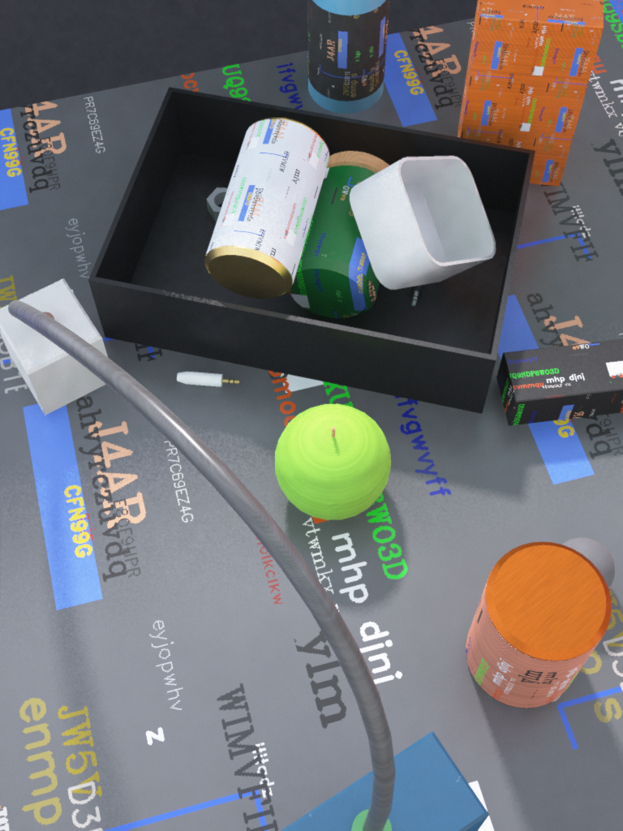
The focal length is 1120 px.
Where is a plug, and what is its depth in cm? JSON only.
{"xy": [204, 379], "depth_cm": 85.3}
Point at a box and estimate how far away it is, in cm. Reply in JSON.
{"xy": [530, 76], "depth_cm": 85.7}
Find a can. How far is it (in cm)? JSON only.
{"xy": [537, 623], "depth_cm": 65.1}
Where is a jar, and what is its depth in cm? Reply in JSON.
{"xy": [337, 244], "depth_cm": 83.2}
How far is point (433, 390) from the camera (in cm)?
83.6
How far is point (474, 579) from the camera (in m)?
0.782
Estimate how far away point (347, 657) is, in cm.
47.4
